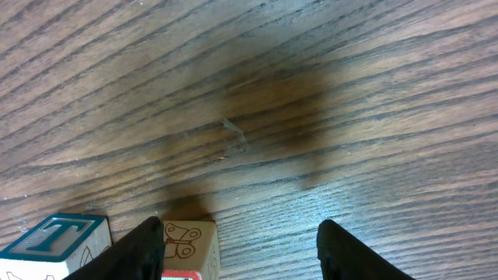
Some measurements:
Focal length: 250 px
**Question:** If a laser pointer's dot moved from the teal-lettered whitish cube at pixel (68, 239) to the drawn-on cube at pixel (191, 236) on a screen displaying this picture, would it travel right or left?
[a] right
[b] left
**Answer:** [a]

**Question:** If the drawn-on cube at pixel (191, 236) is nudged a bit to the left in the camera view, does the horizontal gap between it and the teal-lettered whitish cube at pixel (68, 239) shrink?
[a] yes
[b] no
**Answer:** [a]

